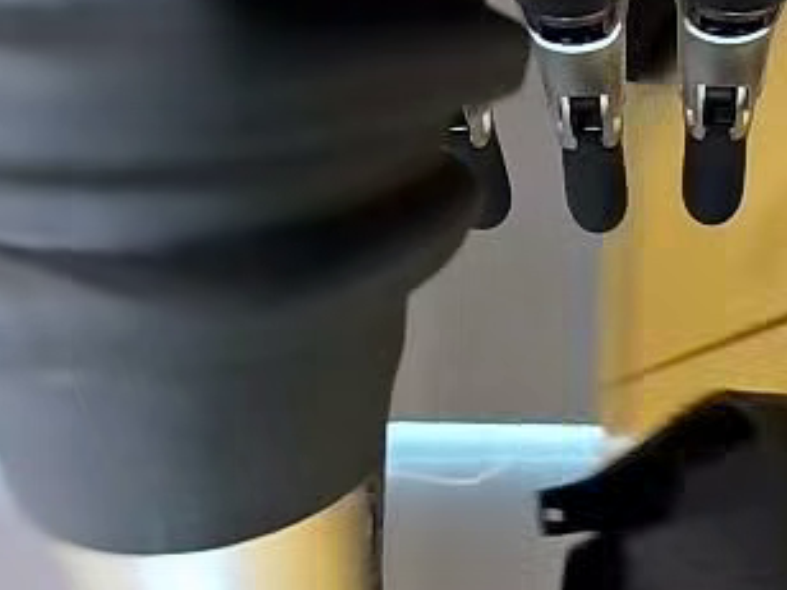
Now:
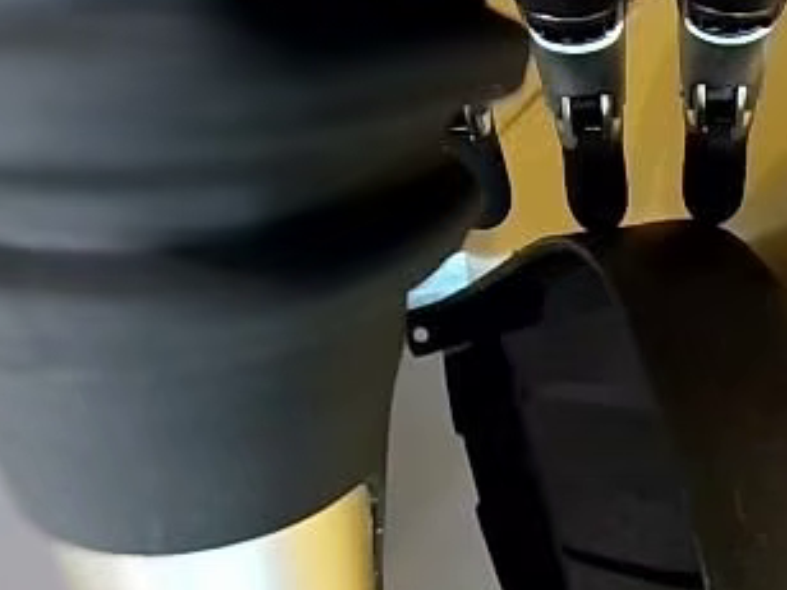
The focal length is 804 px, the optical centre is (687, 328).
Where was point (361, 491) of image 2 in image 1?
on the gripper
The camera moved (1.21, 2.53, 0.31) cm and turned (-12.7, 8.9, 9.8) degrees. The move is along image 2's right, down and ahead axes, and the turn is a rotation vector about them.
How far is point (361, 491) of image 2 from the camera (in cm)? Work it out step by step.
In image 1: it moves with the camera, so can't triangulate
Estimated depth ≈ 7.3 cm
